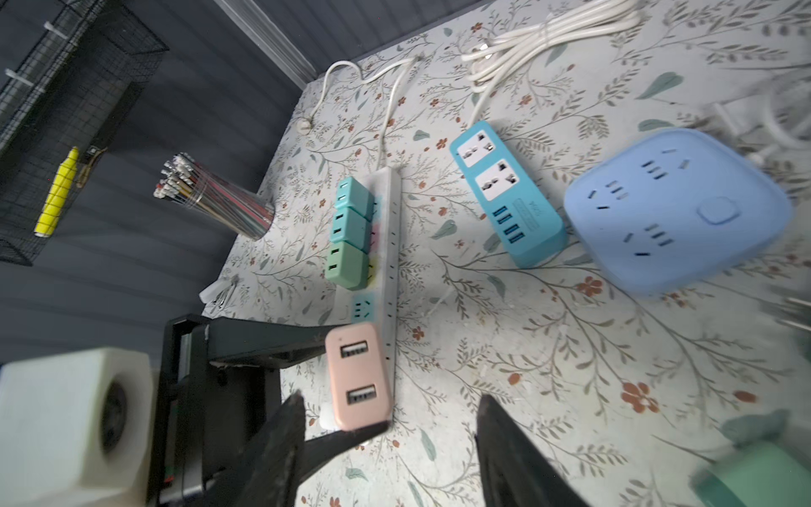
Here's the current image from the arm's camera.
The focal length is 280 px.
**Question:** relative to the blue square socket block near (676, 210), is the teal strip near (509, 197) left or right in the picture?
**Answer:** Left

**Question:** For alignment with the gripper, which side of the frame should the empty blue-faced socket be shifted toward?
**Answer:** Right

**Question:** Compared to the blue square socket block near (676, 210), does the white power strip near (391, 245) lie to the left or the right in this wrist-camera image?
**Answer:** Left

**Question:** If the white power strip near (391, 245) is the reference, is the blue square socket block near (676, 210) farther from the camera or closer?
**Answer:** Closer

**Question:** Will moving the gripper forward by 0.1 meters undershoot the empty blue-faced socket at the fingertips?
**Answer:** Yep

